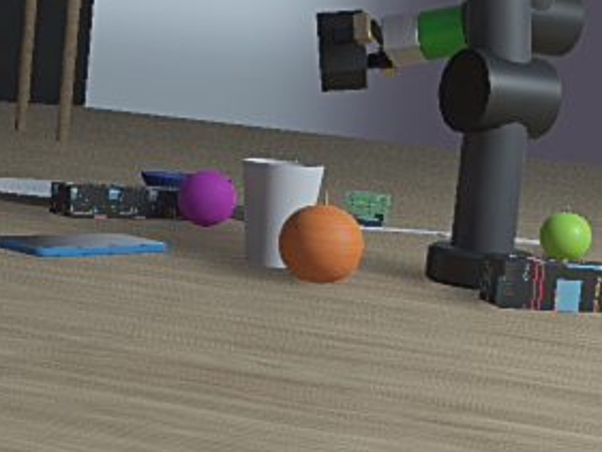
Prompt: the ball at (x=206, y=198) further than 300 cm from cam
Answer yes or no.
Response: no

Prompt: I'd like the distance from the camera to the box at (x=339, y=58).
Response: 144 cm

Prompt: In three-dimensional space, how far apart are the surface at (x=58, y=168) and the ball at (x=206, y=198)?
Response: 79 cm

Prompt: What is the distance between the camera and the surface at (x=594, y=309)?
Response: 113 cm

Prompt: does the surface at (x=354, y=31) sit closer to the lens than the surface at (x=495, y=181) does
Answer yes or no.
Response: no

